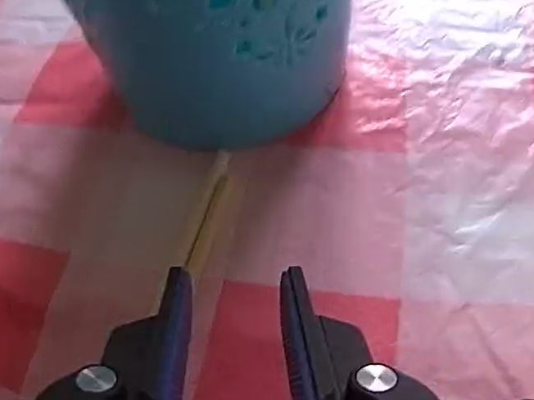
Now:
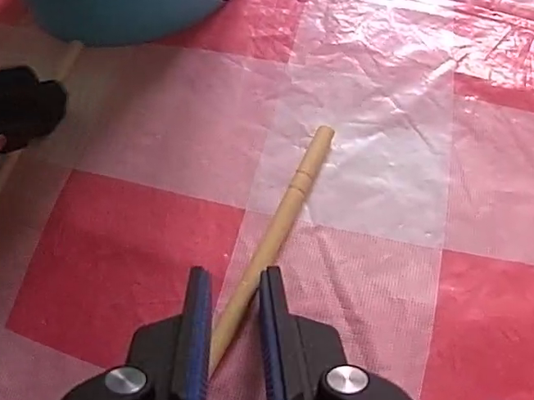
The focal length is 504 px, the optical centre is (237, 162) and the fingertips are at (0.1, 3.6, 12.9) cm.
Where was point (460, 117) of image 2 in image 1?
out of view
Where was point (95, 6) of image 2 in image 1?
[217, 113]
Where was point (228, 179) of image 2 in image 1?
[378, 272]
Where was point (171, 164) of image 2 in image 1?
[321, 264]
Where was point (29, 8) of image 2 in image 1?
[129, 113]
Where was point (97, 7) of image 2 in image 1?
[219, 113]
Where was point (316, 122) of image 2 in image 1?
[444, 208]
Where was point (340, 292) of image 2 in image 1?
[495, 358]
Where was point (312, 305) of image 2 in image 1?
[474, 373]
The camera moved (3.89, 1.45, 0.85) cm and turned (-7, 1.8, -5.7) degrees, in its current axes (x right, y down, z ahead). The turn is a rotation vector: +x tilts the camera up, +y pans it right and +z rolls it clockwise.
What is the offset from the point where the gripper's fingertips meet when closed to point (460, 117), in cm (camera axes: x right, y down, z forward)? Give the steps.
Same point in image 1: out of view, so can't triangulate
Depth ~ 14.6 cm
Right of the camera ~ 7.0 cm
Down from the camera ~ -1.4 cm
From the fingertips = (right, down, depth) - fingertips = (7.0, -1.4, 14.6) - (0.1, 3.6, 12.9) = (6.9, -5.0, 1.7) cm
If I closed now, would that point be between the fingertips? no
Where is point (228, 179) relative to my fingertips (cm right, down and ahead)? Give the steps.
Same point in image 1: (378, 272)
Lens distortion: small
Without the rotation = (378, 272) rotated by (7, -1.8, 5.7) degrees = (350, 221)
Disparity in x = 350 - 228 = 122 px
Pixels from centre = 350 - 237 = 113 px
Depth = (focal length * move right - pixels from centre * move ahead) / disparity = (504 * 3.89 - 113 * 0.85) / 122 = (1960.56 - 96.05) / 122 = 1864.51 / 122 = 15.3 cm
Right of the camera = (x - centre x) * depth / focal length = (228 - 237) * 15.3 / 504 = -0.3 cm
Down from the camera = (y - centre y) * depth / focal length = (179 - 162) * 15.3 / 504 = 0.5 cm
From the fingertips = (right, down, depth) - fingertips = (-0.3, 0.5, 15.3) - (0.1, 3.6, 12.9) = (-0.4, -3.1, 2.4) cm
If I closed now, would that point be between the fingertips? no
